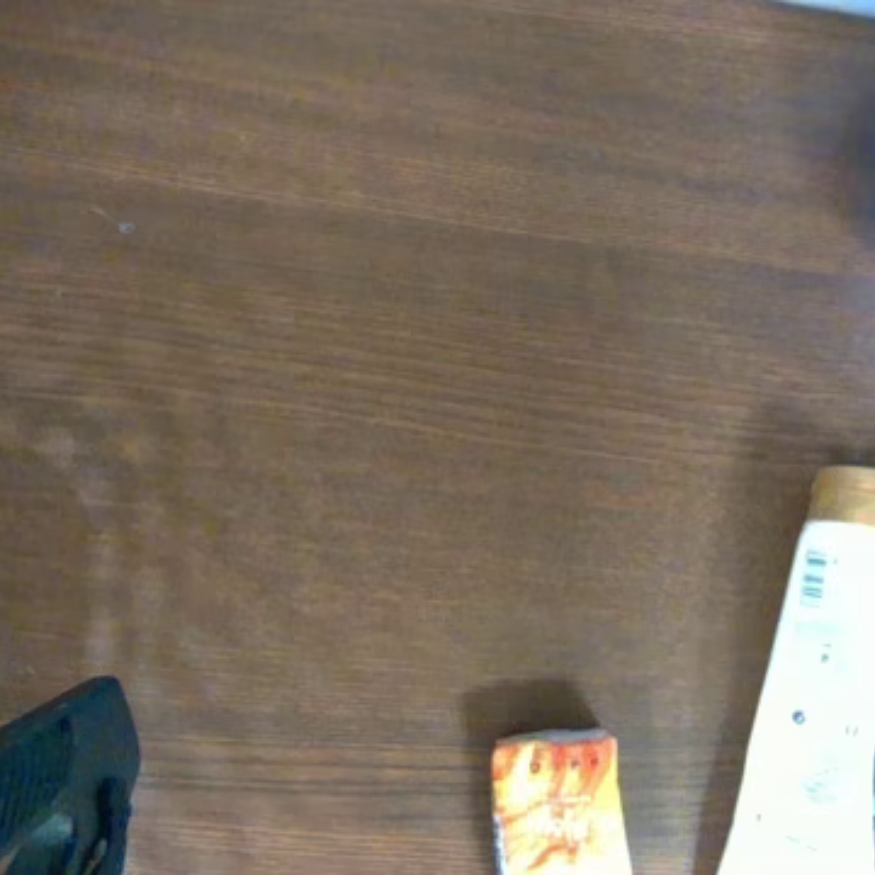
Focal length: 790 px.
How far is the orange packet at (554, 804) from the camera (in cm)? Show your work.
Actual size ≈ 5.2 cm
Edges: (493, 808), (617, 801)
Size in the image = √((617 − 493)² + (808 − 801)²) = 124 px
Depth = focal length × actual size ÷ size in the image = 790 × 5.2 ÷ 124 = 33.1 cm
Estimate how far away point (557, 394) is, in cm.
38.1
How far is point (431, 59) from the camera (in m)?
0.399
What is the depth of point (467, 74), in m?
0.400
